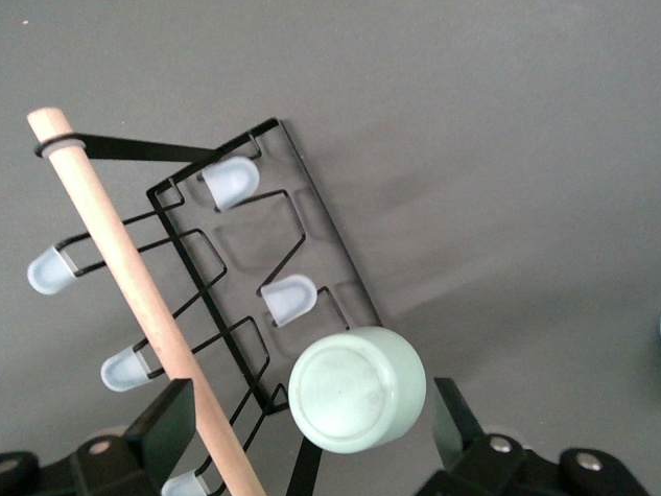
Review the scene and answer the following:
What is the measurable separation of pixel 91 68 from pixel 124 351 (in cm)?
26.5

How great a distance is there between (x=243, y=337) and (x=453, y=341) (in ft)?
0.611

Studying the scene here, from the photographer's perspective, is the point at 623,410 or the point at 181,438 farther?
the point at 623,410

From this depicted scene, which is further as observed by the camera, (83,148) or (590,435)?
(590,435)

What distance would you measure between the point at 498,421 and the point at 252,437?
22.5cm

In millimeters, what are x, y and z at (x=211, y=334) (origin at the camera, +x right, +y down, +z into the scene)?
(-109, 79, 368)

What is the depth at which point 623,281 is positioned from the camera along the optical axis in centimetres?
32.8

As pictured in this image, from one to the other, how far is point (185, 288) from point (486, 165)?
0.278 meters

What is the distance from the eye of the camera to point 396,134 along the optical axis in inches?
12.81

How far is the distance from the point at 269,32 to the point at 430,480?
0.331 m

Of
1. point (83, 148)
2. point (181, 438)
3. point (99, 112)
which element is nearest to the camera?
point (181, 438)

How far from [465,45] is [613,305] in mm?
244

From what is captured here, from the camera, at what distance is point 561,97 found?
1.012 feet

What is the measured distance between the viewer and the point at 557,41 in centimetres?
30.2

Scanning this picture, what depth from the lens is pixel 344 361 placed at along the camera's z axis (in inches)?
7.75

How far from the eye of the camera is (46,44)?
0.340 meters

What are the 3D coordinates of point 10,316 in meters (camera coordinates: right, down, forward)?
(-0.308, 0.066, 0.386)

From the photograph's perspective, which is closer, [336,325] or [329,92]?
[329,92]

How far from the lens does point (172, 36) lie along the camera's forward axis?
32.9 cm

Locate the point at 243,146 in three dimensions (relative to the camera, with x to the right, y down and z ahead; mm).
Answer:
(-72, -84, 337)

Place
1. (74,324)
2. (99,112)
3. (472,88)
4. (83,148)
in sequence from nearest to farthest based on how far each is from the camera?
(83,148)
(472,88)
(99,112)
(74,324)

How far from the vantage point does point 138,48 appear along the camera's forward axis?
33.3cm

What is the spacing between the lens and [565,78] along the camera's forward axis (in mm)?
306
